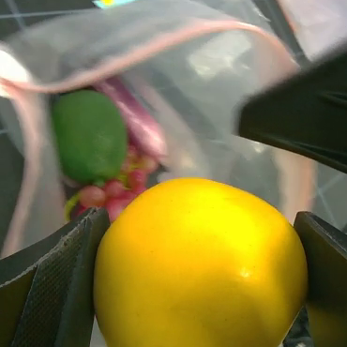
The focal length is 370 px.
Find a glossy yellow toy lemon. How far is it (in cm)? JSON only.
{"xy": [201, 316], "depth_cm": 10.4}
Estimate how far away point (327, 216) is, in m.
0.562
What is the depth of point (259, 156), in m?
0.503
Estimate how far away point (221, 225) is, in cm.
11.6
